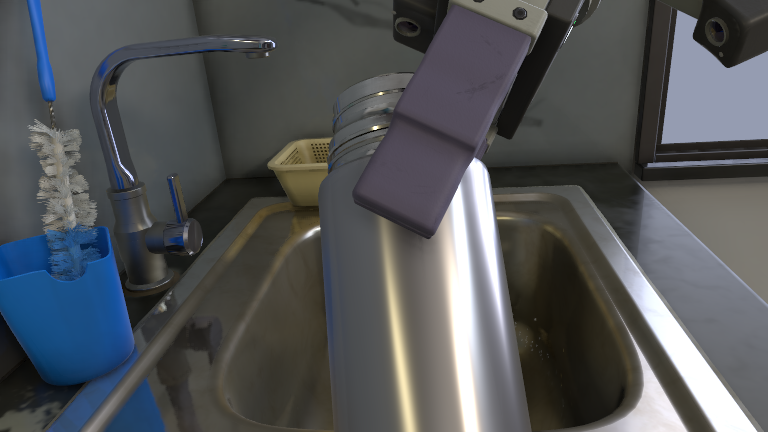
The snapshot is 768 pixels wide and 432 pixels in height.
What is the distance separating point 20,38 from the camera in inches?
18.27

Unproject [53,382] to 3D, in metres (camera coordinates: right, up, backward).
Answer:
(-0.252, -0.127, -0.416)

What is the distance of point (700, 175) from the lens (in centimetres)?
79.4

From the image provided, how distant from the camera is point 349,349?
0.176 meters

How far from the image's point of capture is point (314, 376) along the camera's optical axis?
2.226ft

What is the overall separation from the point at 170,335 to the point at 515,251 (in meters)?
0.424

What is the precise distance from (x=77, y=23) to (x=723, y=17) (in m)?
0.555

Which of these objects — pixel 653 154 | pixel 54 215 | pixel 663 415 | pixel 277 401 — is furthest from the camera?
pixel 653 154

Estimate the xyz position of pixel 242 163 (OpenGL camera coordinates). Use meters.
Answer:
(-0.229, 0.085, -0.882)

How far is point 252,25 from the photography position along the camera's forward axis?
799 mm

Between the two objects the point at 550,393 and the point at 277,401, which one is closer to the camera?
the point at 277,401

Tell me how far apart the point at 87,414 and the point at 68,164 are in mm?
193

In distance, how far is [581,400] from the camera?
0.534 meters

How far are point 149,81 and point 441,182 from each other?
1.988 ft

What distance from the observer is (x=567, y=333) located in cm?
59.4

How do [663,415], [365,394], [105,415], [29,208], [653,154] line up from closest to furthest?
[365,394]
[663,415]
[105,415]
[29,208]
[653,154]

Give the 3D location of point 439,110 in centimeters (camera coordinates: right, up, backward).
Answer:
(1.7, 3.3, -17.2)

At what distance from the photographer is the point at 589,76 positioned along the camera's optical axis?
78.4cm

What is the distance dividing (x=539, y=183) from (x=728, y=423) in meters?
0.465

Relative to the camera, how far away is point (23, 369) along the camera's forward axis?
1.454 feet

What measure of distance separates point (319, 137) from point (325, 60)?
0.387 feet

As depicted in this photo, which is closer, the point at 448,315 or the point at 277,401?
the point at 448,315
